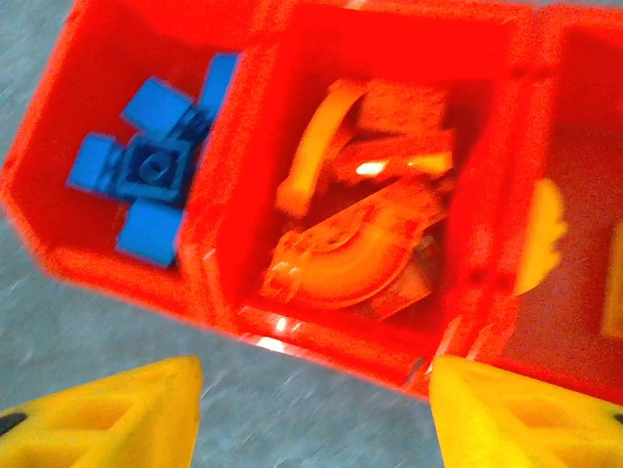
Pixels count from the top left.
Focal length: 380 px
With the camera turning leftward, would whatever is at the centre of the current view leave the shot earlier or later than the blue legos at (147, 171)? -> Earlier.
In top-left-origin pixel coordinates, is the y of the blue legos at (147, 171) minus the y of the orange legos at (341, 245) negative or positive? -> Negative.
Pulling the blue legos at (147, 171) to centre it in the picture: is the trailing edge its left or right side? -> Left.
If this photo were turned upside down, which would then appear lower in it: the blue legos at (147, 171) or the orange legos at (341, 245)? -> The blue legos.
